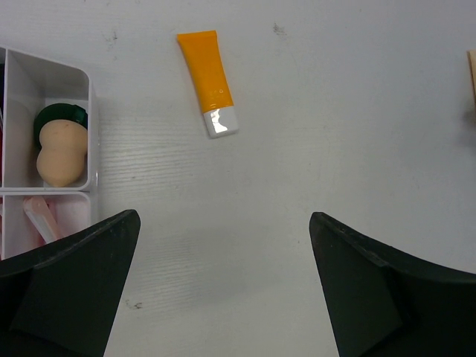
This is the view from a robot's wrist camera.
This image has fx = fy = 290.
Is the gripper pointing at the sponge tightly enough, meaning within 0.05 m?
[a] No
[b] Yes
a
Is the gripper pointing at the orange tube tightly enough, meaning within 0.021 m?
[a] Yes
[b] No
b
Is the gripper pointing at the white box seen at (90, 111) tightly enough, meaning within 0.05 m?
[a] No
[b] Yes
a
How much further along its pointing direction must the tool tip go to reach the level of the white box?
[a] 0.053 m
[b] 0.098 m
b
